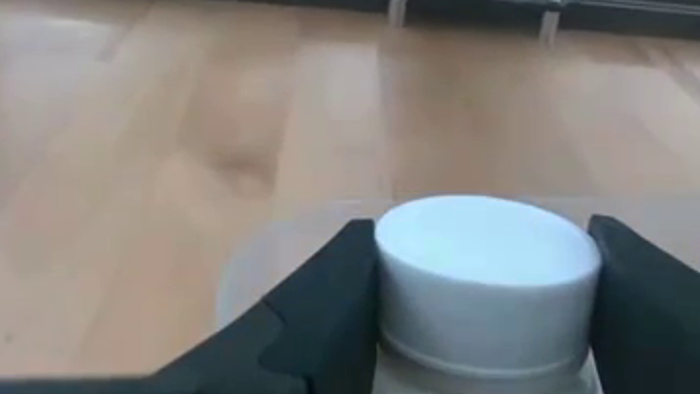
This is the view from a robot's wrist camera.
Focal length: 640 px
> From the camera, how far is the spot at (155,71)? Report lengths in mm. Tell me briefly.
335 mm from the camera.
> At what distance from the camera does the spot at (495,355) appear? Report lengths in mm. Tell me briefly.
84 mm, roughly.
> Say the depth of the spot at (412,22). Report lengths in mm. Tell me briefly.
The camera is 421 mm from the spot at (412,22).
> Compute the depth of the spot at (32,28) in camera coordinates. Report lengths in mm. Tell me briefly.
Estimated at 366 mm.
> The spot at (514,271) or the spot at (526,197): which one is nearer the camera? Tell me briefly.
The spot at (514,271), I think.
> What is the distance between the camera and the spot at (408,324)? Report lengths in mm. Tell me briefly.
The depth is 88 mm.
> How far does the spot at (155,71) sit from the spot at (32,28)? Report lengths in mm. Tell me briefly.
87 mm or so.
